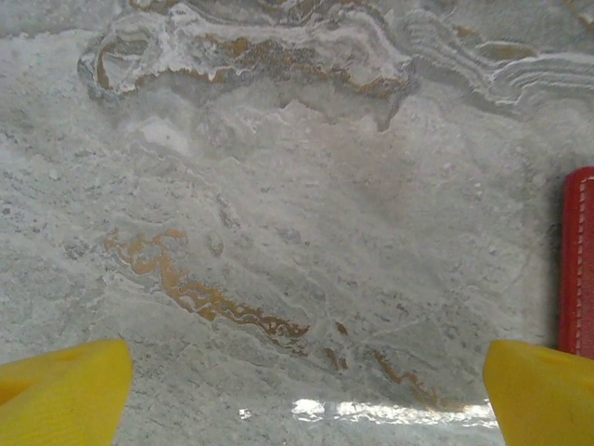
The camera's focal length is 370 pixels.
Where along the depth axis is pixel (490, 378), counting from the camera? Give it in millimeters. Around 91 mm.
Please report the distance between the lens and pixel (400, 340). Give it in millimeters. 112 mm.
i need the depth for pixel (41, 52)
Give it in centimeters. Around 11.9 cm.
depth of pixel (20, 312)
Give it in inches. The depth is 4.8 in.
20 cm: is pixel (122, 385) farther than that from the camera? No
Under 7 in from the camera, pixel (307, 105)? Yes
